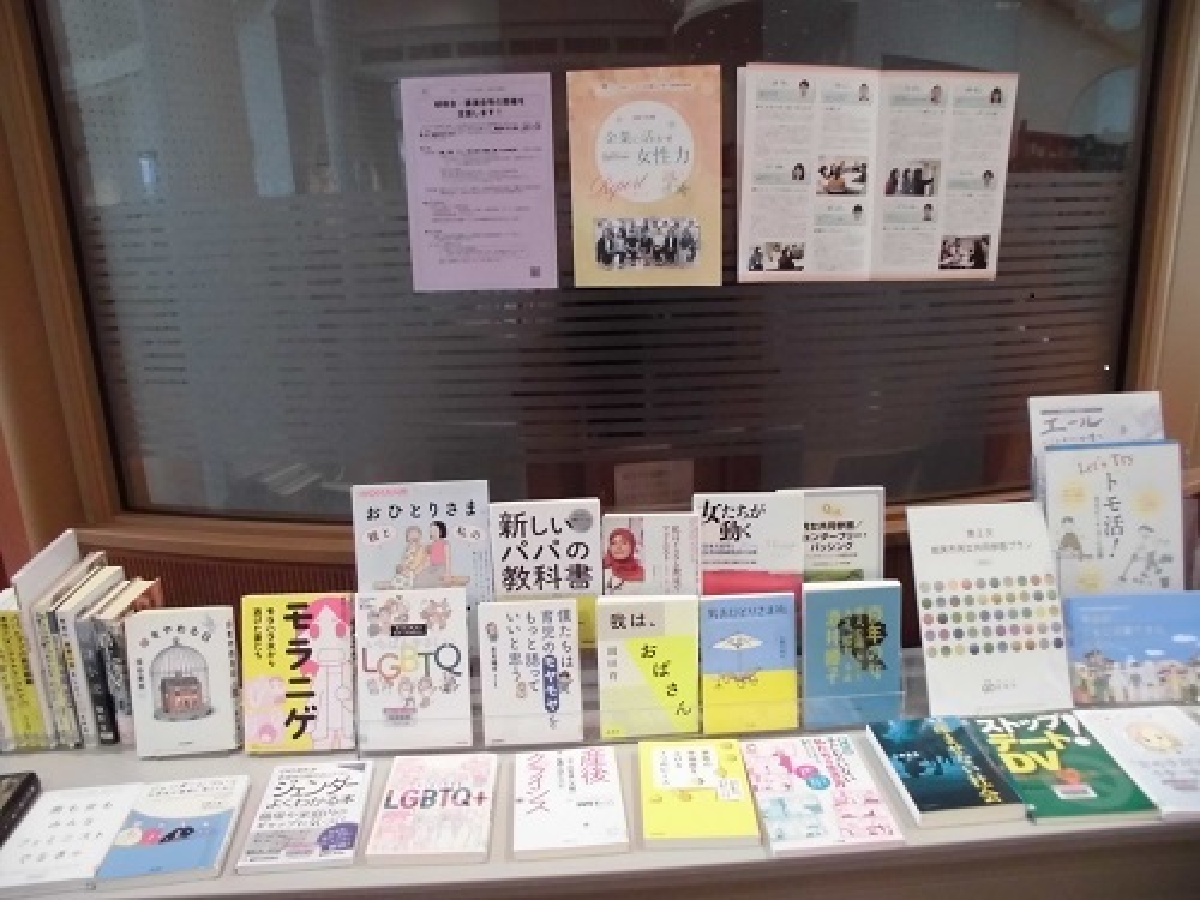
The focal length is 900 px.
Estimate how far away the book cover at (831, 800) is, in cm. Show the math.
Edge pixels: (741, 743), (903, 840)
True span ~ 23.8 cm
Apparent span = sqrt((903 - 741)**2 + (840 - 743)**2) = 189 px
Depth = focal length * true span / apparent span = 900 * 23.8 / 189 = 113.3 cm
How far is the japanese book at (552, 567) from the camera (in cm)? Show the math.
Edge pixels: (583, 498), (583, 647)
True span ~ 20.7 cm
Apparent span = 647 - 498 = 149 px
Depth = focal length * true span / apparent span = 900 * 20.7 / 149 = 125.0 cm
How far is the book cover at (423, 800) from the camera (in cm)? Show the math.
Edge pixels: (377, 809), (492, 809)
True span ~ 14.1 cm
Apparent span = 492 - 377 = 115 px
Depth = focal length * true span / apparent span = 900 * 14.1 / 115 = 110.3 cm
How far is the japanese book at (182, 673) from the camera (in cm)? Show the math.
Edge pixels: (179, 607), (179, 757)
True span ~ 20.4 cm
Apparent span = 757 - 607 = 150 px
Depth = focal length * true span / apparent span = 900 * 20.4 / 150 = 122.4 cm
